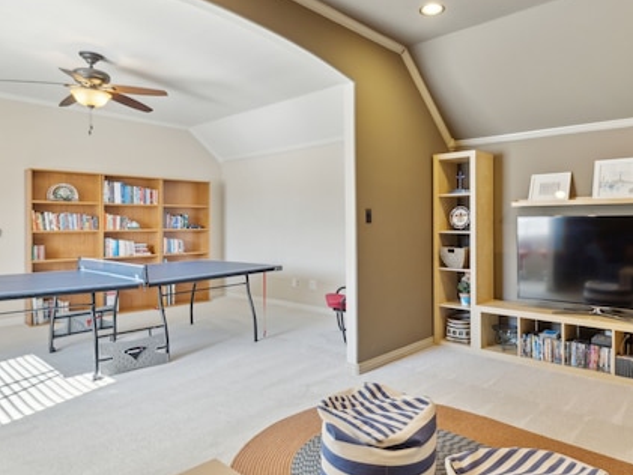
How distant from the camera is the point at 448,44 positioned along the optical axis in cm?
351

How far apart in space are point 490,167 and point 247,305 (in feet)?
12.6

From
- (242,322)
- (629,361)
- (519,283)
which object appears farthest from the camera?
(242,322)

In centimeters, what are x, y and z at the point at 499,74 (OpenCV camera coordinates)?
(156, -138, 348)

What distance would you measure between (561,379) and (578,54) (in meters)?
2.48

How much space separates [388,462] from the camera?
1766mm

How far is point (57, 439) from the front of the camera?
8.64 feet

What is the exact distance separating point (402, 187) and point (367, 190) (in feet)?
1.57

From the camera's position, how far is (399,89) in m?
3.76

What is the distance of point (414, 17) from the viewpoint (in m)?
3.17

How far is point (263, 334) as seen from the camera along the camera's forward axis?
15.4 feet

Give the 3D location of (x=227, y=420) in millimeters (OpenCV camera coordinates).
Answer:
(-519, 1099, 2748)

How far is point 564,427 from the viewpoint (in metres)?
2.46

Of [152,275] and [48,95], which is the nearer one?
[152,275]

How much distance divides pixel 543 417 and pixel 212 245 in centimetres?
559

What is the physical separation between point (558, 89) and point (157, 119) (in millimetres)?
5211

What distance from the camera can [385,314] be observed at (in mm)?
3672

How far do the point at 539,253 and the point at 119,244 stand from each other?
5248 mm

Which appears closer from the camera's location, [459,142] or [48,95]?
[459,142]

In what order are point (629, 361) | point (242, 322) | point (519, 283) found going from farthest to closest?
point (242, 322) > point (519, 283) > point (629, 361)

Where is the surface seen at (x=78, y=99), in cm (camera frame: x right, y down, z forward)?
(-201, -119, 390)

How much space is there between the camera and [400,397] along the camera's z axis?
7.41 feet
